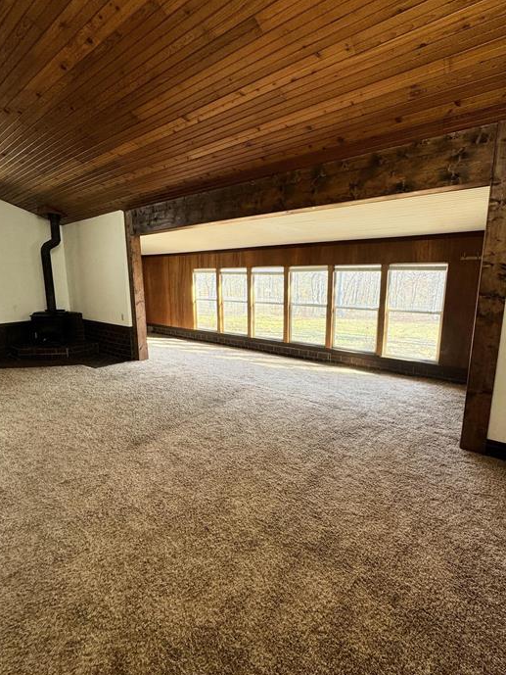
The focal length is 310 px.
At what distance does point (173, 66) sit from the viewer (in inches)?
77.6

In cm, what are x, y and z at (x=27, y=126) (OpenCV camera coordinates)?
(-223, -209, 302)

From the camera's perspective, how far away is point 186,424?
313cm

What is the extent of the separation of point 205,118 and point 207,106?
0.15 metres

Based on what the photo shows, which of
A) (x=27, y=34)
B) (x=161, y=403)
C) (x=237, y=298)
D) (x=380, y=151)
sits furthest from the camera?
(x=237, y=298)

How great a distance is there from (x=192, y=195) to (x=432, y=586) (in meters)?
4.39

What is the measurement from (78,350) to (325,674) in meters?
6.18

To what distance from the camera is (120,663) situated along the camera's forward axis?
3.95 ft

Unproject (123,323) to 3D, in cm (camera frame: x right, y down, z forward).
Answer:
(-237, -26, 569)

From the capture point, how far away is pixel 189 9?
1.59 meters

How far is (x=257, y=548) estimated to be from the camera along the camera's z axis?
1.71 m

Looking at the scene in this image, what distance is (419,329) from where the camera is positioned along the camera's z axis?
4.80 m

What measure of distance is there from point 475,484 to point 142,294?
5.18 metres

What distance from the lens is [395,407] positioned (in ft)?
11.7

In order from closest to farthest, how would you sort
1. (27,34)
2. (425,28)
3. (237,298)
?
(425,28) → (27,34) → (237,298)

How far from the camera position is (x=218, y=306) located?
7075 mm

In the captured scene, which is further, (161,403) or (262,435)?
(161,403)

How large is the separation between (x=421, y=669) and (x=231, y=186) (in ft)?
13.3

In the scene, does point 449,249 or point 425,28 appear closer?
point 425,28

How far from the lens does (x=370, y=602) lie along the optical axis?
1425mm

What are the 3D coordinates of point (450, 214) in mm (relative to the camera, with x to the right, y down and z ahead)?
(2305, -1444, 3545)

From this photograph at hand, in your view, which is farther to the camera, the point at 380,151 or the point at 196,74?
the point at 380,151

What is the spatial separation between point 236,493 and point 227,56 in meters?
2.79
